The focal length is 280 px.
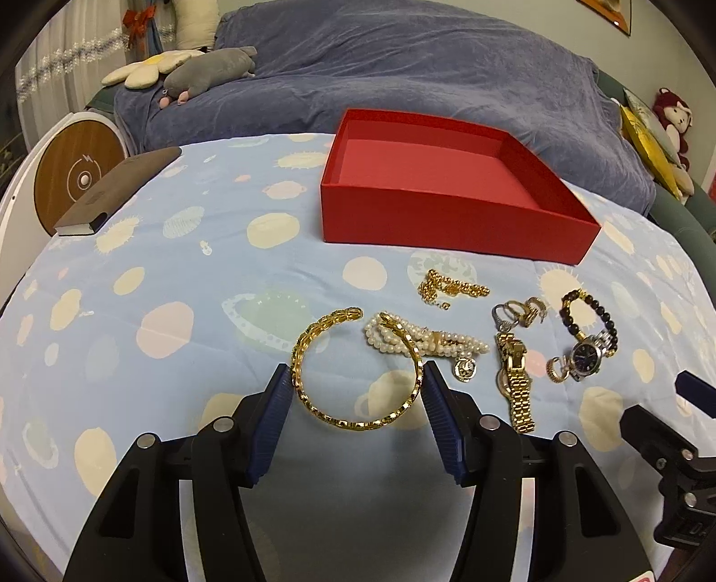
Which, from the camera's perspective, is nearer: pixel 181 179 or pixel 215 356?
pixel 215 356

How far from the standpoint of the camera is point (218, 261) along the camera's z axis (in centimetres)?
19.2

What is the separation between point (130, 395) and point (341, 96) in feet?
2.785

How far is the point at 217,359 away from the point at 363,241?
0.129 m

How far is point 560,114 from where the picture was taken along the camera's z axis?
760 mm

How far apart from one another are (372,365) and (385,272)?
69 millimetres

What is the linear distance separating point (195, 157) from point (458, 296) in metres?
0.405

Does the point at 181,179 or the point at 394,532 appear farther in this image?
the point at 181,179

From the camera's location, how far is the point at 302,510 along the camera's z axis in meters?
0.094

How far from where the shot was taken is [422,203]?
177mm

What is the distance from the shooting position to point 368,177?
280 millimetres

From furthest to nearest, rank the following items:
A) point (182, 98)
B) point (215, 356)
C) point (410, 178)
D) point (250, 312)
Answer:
point (182, 98) → point (410, 178) → point (250, 312) → point (215, 356)

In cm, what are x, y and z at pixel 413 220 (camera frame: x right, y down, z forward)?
(3.8, -4.9, 18.8)

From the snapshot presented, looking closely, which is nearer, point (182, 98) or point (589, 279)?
point (589, 279)

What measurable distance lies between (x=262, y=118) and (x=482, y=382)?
0.893 m

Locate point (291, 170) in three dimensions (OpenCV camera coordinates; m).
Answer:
(-0.074, -0.136, 0.289)

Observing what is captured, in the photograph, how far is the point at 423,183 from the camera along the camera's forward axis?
0.915 feet

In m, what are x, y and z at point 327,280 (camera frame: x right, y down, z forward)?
(-0.020, -0.007, 0.184)

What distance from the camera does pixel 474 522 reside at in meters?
0.041

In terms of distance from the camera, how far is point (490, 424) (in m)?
0.071

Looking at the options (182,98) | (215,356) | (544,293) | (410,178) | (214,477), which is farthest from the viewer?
(182,98)

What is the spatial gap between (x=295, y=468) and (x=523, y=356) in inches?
5.39

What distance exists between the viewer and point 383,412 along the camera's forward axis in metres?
0.128
